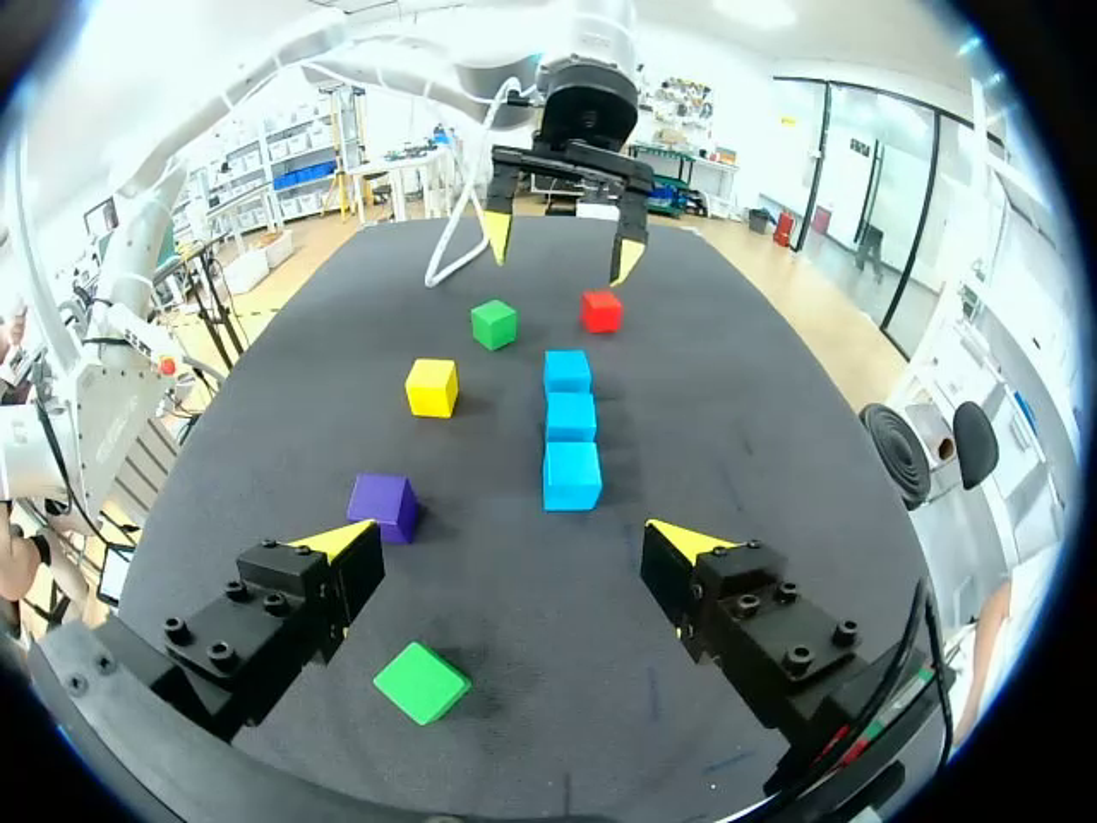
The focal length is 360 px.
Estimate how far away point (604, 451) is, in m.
0.24
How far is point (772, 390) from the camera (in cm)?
29.3
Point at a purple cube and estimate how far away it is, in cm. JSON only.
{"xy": [383, 498], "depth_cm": 17.9}
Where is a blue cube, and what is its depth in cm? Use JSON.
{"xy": [569, 419], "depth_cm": 22.6}
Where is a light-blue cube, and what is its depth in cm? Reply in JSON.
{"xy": [573, 472], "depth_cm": 19.7}
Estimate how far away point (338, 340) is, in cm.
33.5
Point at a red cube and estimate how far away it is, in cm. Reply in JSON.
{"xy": [600, 304], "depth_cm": 33.1}
